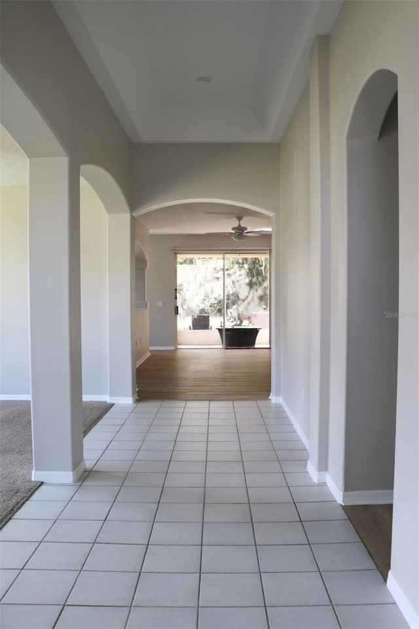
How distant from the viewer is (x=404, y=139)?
5.36 feet

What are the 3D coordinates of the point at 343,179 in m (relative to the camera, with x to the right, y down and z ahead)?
(0.80, -0.81, 2.48)

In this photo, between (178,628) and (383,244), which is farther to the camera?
(383,244)

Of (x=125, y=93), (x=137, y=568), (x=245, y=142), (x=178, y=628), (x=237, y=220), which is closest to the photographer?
(x=178, y=628)

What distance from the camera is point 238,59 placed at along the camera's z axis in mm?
3420

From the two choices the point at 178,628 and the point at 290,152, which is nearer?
the point at 178,628

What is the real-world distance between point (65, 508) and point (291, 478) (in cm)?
150

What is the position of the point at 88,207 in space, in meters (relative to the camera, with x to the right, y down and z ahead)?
(-1.51, -1.32, 5.13)

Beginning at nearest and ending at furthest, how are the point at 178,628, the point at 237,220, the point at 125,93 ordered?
the point at 178,628, the point at 125,93, the point at 237,220

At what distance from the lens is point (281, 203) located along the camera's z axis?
15.7 ft

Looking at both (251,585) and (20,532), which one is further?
(20,532)

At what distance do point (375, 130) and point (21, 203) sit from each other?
4.29 metres

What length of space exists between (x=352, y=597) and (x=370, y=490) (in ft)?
2.77

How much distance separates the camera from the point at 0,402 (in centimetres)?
505

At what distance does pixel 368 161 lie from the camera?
244 cm

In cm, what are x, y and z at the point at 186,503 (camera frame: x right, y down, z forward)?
(-14, 117, 257)

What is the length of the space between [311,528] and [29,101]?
2.78 m

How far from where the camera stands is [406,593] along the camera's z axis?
1642mm

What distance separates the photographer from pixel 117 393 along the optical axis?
16.2ft

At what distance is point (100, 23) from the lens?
9.16 feet

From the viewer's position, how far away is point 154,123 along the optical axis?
14.8 ft

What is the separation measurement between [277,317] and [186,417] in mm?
1599

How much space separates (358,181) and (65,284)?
1.96m
